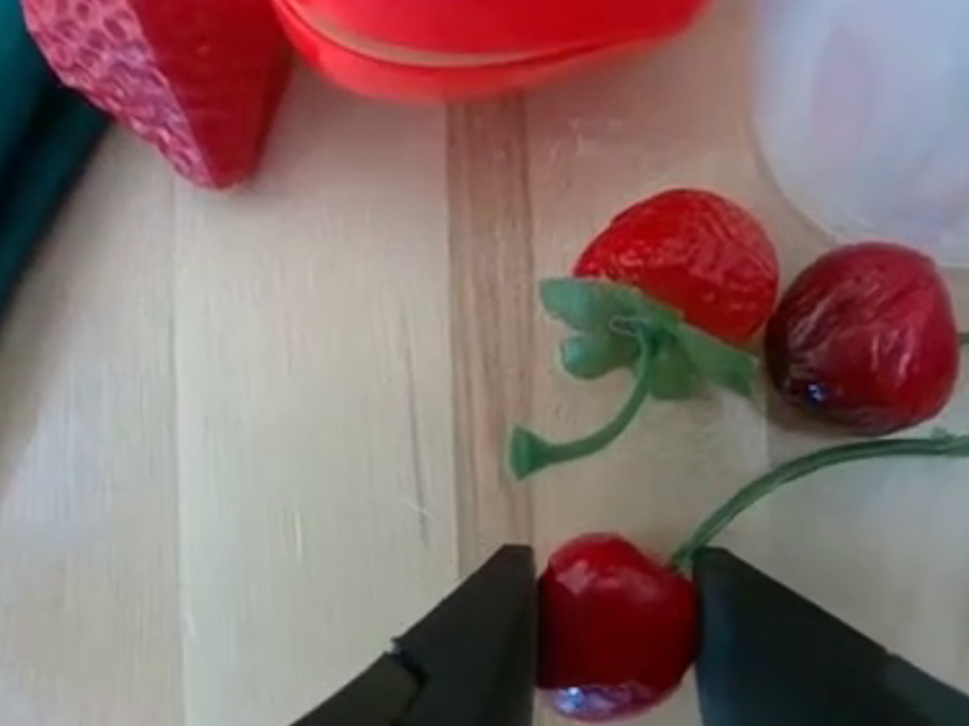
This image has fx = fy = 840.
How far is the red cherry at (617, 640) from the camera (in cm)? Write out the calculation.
Actual size ≈ 2.2 cm
Edges: (617, 536), (617, 716)
Apparent size = 716 - 536 = 180 px
Distance from the camera = focal length × actual size / apparent size = 840 × 2.2 / 180 = 10.3 cm
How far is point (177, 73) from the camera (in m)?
0.107
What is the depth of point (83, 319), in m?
0.131
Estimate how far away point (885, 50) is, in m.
0.112
